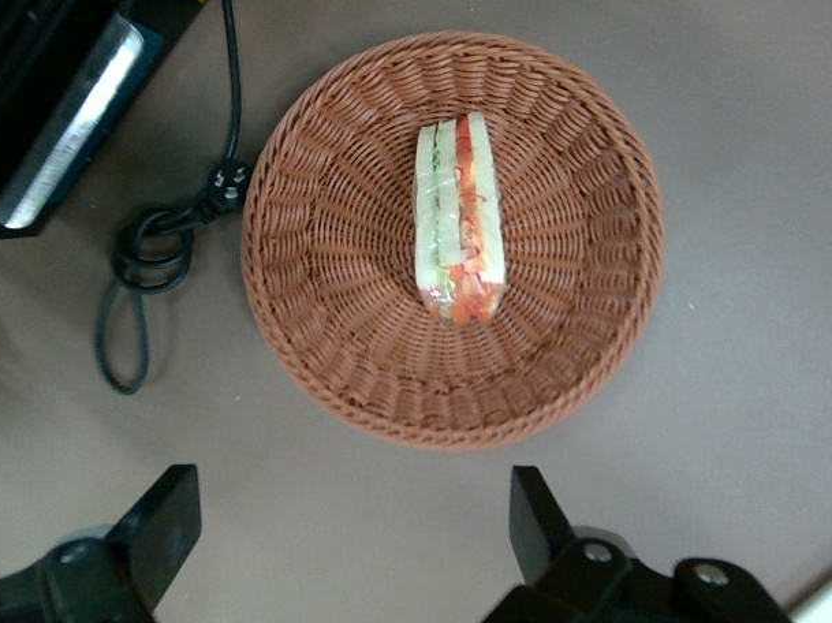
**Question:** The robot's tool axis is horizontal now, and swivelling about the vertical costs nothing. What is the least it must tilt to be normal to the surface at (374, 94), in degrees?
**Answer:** 29

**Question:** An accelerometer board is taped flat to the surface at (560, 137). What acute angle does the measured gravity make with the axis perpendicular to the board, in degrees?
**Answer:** 60

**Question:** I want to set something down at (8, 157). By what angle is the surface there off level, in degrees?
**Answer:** 84

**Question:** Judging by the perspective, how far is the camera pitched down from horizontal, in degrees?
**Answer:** 78

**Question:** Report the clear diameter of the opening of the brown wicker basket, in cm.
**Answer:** 27.1

